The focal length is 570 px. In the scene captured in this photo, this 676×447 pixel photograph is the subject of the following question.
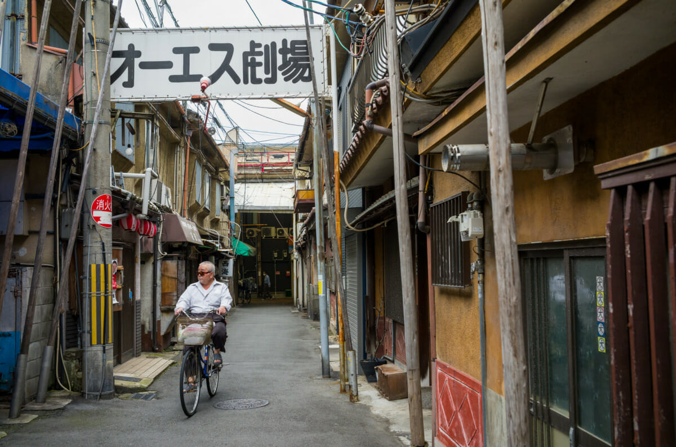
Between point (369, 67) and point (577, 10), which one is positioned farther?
point (369, 67)

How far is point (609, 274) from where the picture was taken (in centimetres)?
248

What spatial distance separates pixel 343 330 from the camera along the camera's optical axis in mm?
9031

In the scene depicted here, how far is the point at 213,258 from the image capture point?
89.4 feet

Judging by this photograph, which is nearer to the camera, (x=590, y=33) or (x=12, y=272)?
(x=590, y=33)

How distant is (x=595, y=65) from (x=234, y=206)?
26728 mm

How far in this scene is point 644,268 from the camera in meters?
2.34

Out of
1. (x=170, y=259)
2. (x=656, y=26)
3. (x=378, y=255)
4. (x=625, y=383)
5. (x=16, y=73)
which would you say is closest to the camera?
(x=625, y=383)

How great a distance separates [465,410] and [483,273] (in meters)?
1.40

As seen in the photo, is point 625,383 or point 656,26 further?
point 656,26

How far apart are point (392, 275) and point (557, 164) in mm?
6355

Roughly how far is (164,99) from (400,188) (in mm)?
6626

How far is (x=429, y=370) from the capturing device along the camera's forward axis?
368 inches

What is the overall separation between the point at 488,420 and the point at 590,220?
2.40 m

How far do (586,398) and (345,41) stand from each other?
491 inches

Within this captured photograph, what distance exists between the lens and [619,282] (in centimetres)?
243

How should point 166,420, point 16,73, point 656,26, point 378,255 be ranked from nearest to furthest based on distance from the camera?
point 656,26 → point 166,420 → point 16,73 → point 378,255

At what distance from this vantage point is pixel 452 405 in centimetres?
595

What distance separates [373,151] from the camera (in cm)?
814

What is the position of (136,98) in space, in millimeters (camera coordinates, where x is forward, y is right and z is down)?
(9898, -3528, -2189)

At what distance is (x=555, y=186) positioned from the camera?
424 cm

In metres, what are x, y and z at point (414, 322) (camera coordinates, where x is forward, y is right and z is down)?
(4.90, 0.66, 0.86)

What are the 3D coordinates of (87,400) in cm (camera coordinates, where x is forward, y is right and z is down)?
(841, -372, 263)
